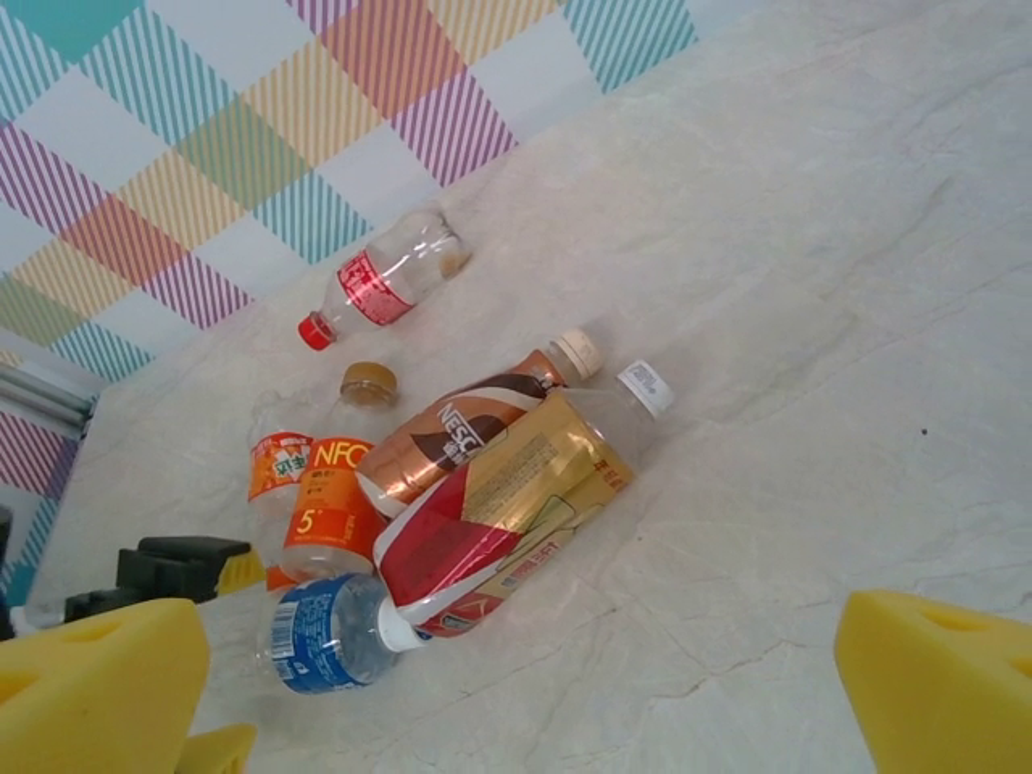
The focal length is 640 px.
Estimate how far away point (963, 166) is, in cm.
34.5
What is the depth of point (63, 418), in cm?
82.7
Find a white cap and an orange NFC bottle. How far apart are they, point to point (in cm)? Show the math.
White cap: pixel (574, 342), depth ≈ 38.8 cm
Orange NFC bottle: pixel (334, 528), depth ≈ 38.7 cm
Gap across the image ≈ 18.6 cm
Depth gap = 38.8 − 38.7 = 0.1 cm
Total distance = √(gap across the image² + depth gap²) = √(18.6² + 0.1²) = 18.6 cm
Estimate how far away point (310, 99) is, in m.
0.543
